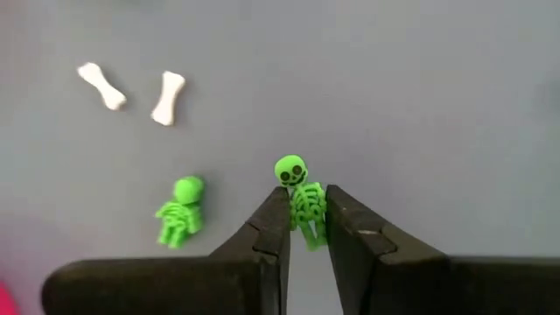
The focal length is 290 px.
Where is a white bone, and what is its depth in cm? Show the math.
Location: (90, 73)
Edges: (83, 64), (120, 106)
Size in pixels = √((120 − 83)² + (106 − 64)²) = 56 px
True size ≈ 2.9 cm
Distance = focal length × true size / size in pixels = 290 × 2.9 / 56 = 15.0 cm
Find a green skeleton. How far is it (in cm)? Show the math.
Location: (308, 204)
Edges: (292, 155), (318, 247)
Size in pixels = √((318 − 292)² + (247 − 155)²) = 96 px
True size ≈ 3.4 cm
Distance = focal length × true size / size in pixels = 290 × 3.4 / 96 = 10.3 cm
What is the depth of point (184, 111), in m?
0.14
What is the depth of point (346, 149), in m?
0.13
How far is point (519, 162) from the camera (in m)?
0.12
